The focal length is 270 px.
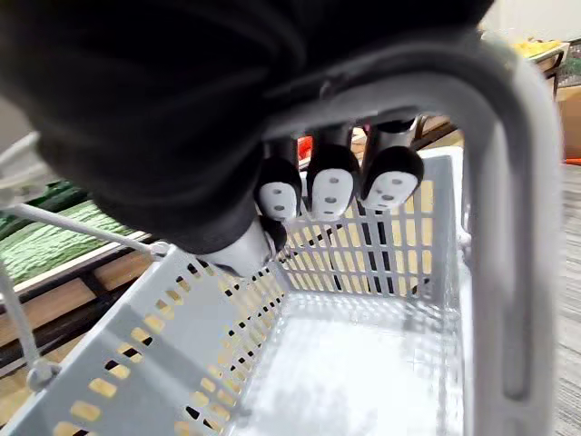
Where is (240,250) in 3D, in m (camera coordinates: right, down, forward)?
(-0.014, 0.007, 0.092)

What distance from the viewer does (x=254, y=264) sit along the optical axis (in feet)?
0.35

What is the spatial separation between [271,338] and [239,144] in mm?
336

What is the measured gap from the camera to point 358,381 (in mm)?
281

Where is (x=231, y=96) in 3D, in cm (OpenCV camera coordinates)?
(-1.0, -2.6, 5.4)

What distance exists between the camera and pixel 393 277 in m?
0.31

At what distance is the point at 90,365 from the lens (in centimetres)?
18.9

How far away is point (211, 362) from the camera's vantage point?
270 mm

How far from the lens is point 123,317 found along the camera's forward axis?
0.20m

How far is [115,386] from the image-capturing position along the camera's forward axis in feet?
0.65

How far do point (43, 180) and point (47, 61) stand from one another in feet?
0.32

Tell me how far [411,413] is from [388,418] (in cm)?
2.2

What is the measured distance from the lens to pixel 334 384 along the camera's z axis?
28.7 cm

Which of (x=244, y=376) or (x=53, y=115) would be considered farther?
(x=244, y=376)

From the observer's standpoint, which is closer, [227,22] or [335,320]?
[227,22]

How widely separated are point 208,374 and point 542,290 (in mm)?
283

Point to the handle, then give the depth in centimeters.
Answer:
[507,226], 4.4 centimeters

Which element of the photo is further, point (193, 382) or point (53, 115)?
point (193, 382)
